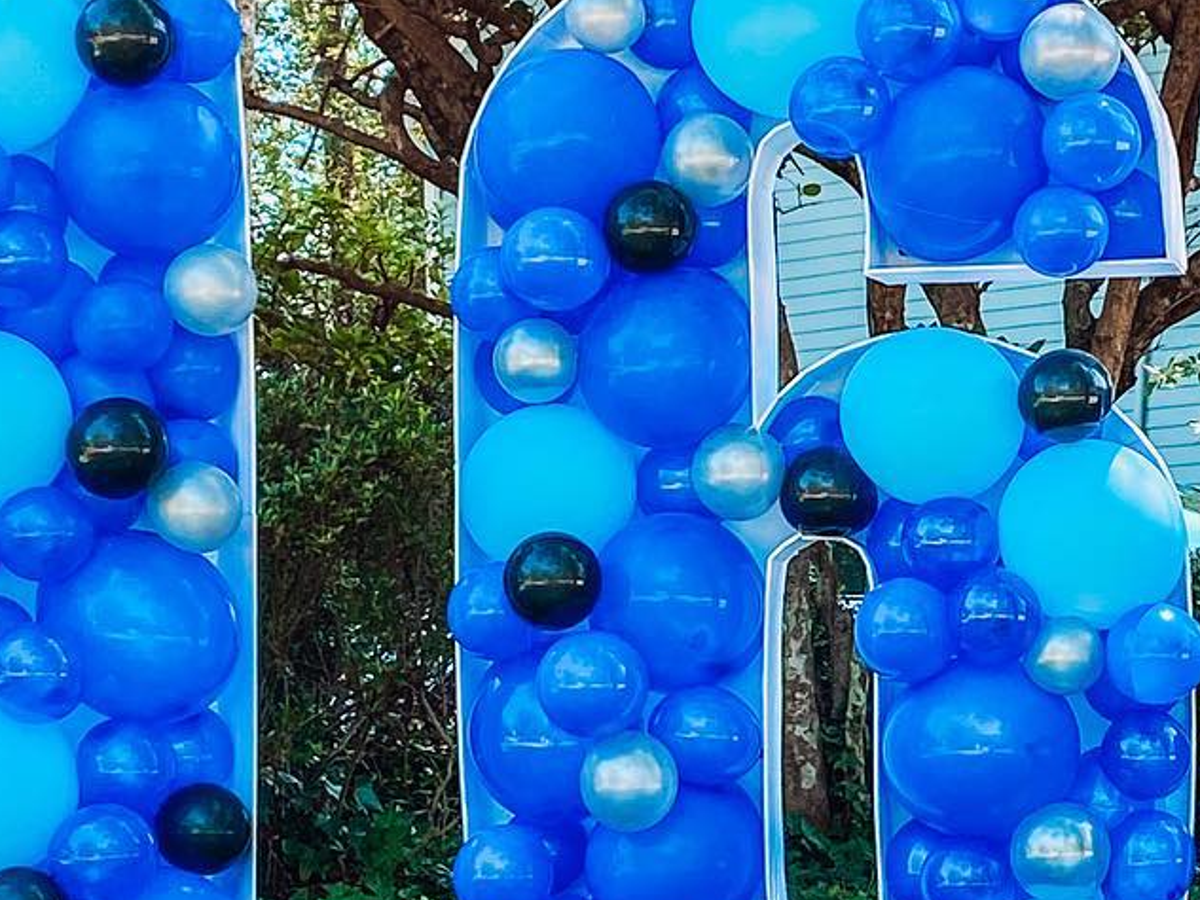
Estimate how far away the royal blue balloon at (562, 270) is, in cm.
544.1
